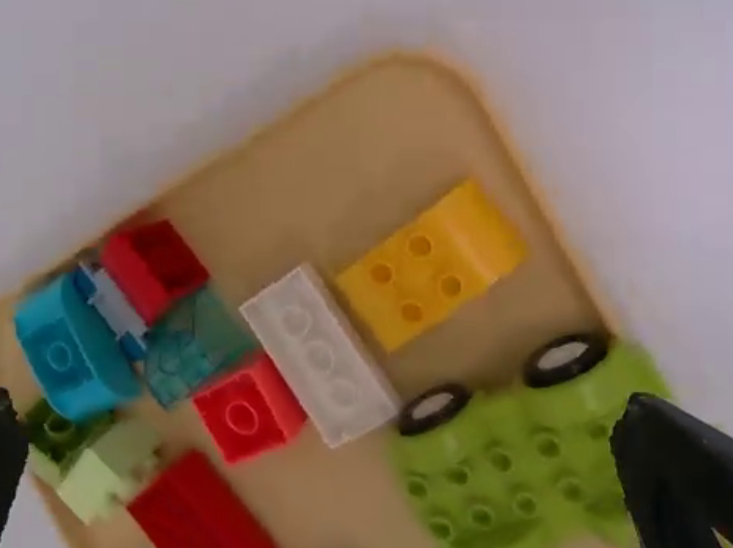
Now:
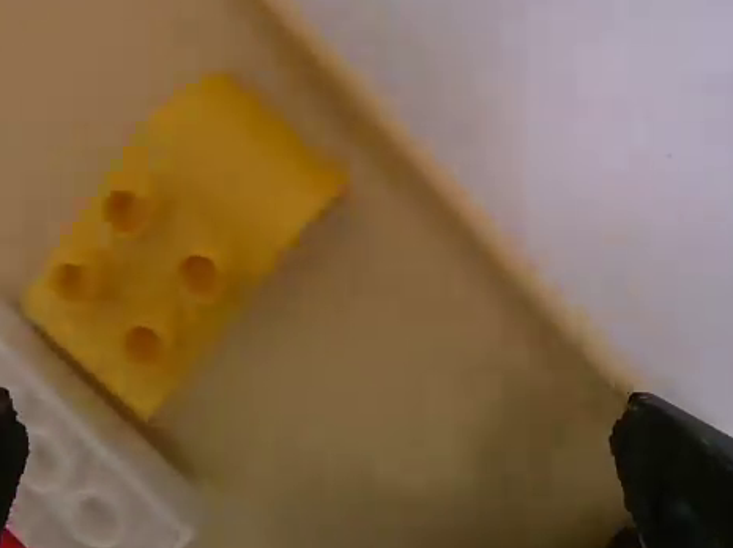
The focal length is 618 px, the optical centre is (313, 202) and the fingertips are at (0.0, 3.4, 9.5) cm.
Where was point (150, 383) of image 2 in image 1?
[407, 331]
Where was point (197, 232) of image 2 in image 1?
[455, 265]
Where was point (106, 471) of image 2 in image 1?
[354, 372]
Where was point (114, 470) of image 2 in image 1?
[361, 372]
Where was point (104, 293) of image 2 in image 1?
[397, 283]
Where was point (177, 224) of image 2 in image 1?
[445, 258]
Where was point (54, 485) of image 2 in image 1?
[322, 372]
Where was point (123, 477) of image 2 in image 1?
[364, 377]
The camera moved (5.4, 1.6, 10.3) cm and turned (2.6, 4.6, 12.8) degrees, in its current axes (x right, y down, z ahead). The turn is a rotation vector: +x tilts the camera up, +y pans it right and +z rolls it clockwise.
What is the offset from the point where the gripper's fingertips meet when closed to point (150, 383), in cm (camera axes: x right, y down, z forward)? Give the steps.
Same point in image 1: (407, 331)
Lens distortion: small
With the camera's turn undone = (407, 331) rotated by (-2.6, -4.6, -12.8) degrees = (387, 340)
Disparity in x = 387 - 150 = 237 px
Pixels from centre = 387 - 313 = 74 px
Depth = (focal length × move right - pixels from centre × move ahead) / disparity = (618 × 5.4 - 74 × 10.3) / 237 = (3337.2 - 762.2) / 237 = 2575 / 237 = 10.9 cm
Right of the camera = (x - centre x) × depth / focal length = (150 - 313) × 10.9 / 618 = -2.9 cm
Down from the camera = (y - centre y) × depth / focal length = (383 - 202) × 10.9 / 618 = 3.2 cm
Offset = (right, down, depth) - fingertips = (-2.9, 3.2, 10.9) - (0.0, 3.4, 9.5) = (-2.9, -0.2, 1.4) cm
Would the fingertips close on that exact spot? maybe
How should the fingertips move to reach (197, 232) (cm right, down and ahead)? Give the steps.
Same point in image 1: (455, 265)
Lens distortion: small
With the camera's turn undone = (455, 265) rotated by (-2.6, -4.6, -12.8) degrees = (418, 265)
Disparity in x = 418 - 197 = 221 px
Pixels from centre = 418 - 313 = 105 px
Depth = (focal length × move right - pixels from centre × move ahead) / disparity = (618 × 5.4 - 105 × 10.3) / 221 = (3337.2 - 1081.5) / 221 = 2255.7 / 221 = 10.2 cm
Right of the camera = (x - centre x) × depth / focal length = (197 - 313) × 10.2 / 618 = -1.9 cm
Down from the camera = (y - centre y) × depth / focal length = (232 - 202) × 10.2 / 618 = 0.5 cm
Offset = (right, down, depth) - fingertips = (-1.9, 0.5, 10.2) - (0.0, 3.4, 9.5) = (-1.9, -2.9, 0.7) cm
Would the fingertips close on that exact spot? no
